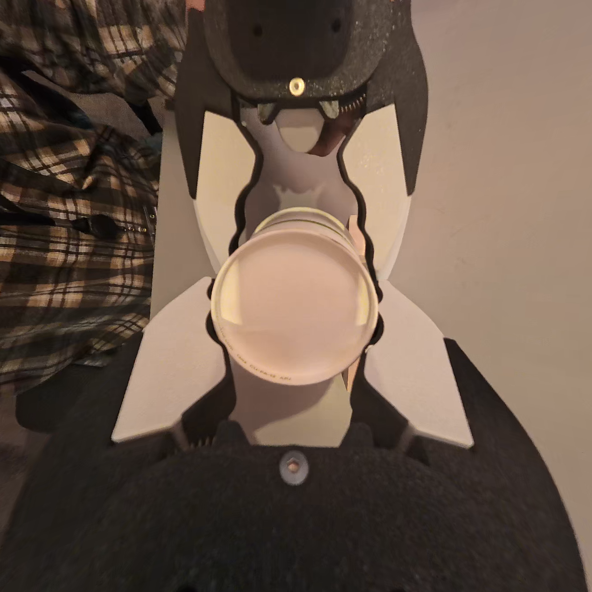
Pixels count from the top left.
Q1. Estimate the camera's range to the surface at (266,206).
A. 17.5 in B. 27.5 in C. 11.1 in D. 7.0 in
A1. C

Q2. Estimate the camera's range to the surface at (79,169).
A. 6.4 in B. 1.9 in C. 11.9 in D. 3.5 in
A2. C

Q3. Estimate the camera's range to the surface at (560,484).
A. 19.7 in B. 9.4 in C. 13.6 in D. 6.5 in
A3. B

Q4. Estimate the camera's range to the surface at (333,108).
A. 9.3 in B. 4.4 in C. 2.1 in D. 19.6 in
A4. B

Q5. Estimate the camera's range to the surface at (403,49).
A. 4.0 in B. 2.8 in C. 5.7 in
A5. A

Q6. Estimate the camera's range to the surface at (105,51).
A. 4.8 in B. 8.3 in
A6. B

